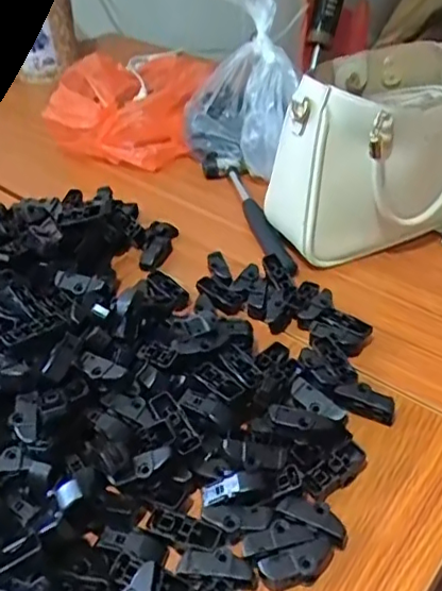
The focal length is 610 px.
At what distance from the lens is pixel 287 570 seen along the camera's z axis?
36.4 centimetres

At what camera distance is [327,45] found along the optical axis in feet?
4.91

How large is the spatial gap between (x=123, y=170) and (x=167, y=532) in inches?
19.42

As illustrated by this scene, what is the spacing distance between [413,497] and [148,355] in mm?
220

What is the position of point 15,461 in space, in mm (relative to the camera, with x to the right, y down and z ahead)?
(-135, 109, 407)

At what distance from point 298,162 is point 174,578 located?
36.8 cm

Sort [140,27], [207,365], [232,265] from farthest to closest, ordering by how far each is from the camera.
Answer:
[140,27]
[232,265]
[207,365]

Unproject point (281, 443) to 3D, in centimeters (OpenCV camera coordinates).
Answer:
(4.2, 10.3, 42.3)

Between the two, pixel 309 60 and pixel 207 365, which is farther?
pixel 309 60

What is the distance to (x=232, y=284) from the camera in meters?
0.57

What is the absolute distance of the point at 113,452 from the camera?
0.40 m

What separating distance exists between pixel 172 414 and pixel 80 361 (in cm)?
8.2

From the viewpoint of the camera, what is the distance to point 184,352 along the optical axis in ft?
1.57

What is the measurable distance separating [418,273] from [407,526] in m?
0.28

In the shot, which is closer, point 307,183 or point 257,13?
point 307,183

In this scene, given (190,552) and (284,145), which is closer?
(190,552)

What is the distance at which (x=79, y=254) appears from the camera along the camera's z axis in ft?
1.90

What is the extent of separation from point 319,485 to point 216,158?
450 millimetres

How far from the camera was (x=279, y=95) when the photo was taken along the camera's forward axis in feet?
2.24

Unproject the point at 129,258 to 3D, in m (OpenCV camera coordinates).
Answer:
(-0.094, -0.038, 0.627)

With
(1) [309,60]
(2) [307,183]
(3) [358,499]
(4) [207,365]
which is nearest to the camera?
(3) [358,499]

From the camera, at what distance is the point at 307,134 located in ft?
1.78

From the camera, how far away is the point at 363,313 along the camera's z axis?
552 millimetres
